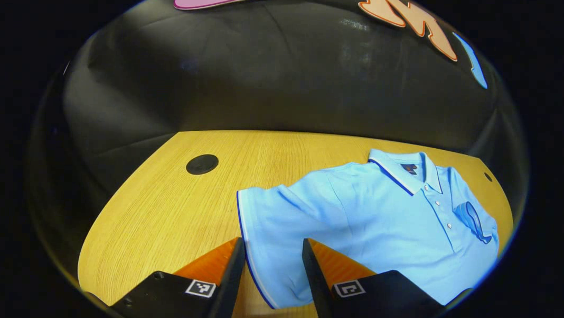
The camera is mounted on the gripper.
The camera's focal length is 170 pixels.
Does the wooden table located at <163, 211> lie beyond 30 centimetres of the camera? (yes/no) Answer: No
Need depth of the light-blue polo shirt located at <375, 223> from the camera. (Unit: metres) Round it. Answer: Roughly 0.16 metres from the viewpoint.
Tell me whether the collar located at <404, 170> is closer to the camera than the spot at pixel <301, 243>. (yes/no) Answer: No
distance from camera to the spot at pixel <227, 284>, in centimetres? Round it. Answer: Depth: 7 centimetres.
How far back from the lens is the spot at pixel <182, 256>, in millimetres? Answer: Estimated at 118 millimetres.
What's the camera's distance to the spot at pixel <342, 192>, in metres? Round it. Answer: The depth is 0.20 metres.
